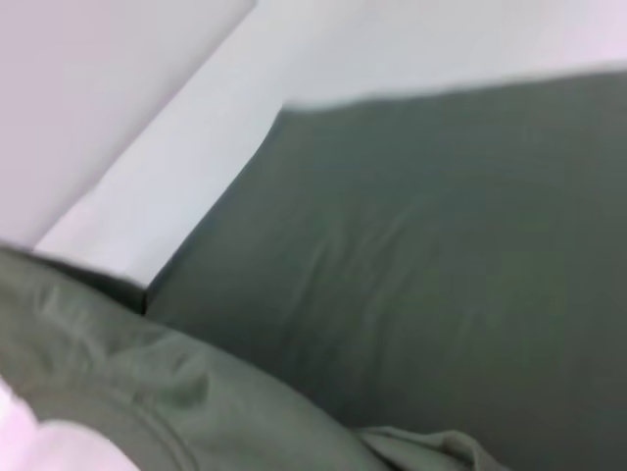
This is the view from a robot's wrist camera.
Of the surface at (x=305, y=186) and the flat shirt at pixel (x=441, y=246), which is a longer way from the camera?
That's the surface at (x=305, y=186).

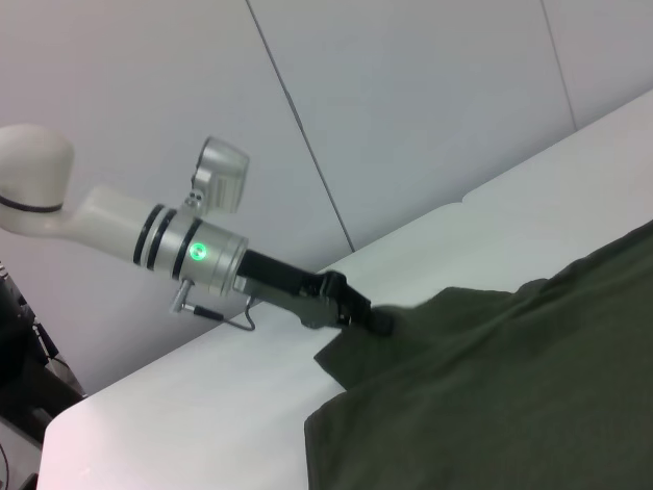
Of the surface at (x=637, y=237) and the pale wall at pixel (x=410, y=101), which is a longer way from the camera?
That's the pale wall at pixel (x=410, y=101).

